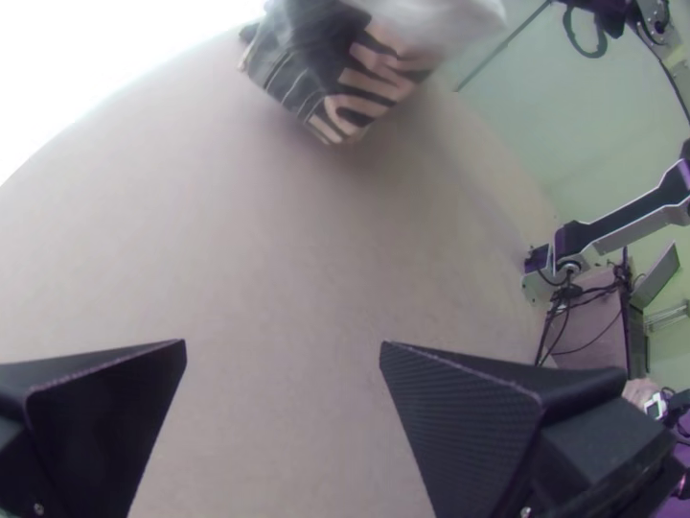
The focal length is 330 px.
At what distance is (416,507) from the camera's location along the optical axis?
326mm

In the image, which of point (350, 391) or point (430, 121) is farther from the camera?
point (430, 121)

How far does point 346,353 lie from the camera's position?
13.49 inches

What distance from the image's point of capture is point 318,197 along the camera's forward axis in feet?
1.260

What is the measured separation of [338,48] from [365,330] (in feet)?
0.920

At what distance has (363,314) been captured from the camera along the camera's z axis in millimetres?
365

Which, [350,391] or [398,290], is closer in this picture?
[350,391]

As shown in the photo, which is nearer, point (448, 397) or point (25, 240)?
point (448, 397)

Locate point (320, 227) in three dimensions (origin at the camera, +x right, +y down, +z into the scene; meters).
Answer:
(-0.027, -0.035, 0.372)

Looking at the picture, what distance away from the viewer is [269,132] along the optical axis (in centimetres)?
38.3

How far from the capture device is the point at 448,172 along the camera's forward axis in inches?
20.45

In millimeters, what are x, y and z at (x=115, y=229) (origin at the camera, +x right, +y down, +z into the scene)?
(-223, -31, 268)

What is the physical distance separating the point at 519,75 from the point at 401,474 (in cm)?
142.7

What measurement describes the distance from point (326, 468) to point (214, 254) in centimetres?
25.1

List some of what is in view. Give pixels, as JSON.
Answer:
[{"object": "t-shirt", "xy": [324, 72]}]

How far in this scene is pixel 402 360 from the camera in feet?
0.330

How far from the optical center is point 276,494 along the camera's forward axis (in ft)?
0.865

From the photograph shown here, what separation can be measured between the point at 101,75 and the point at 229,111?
0.196 m
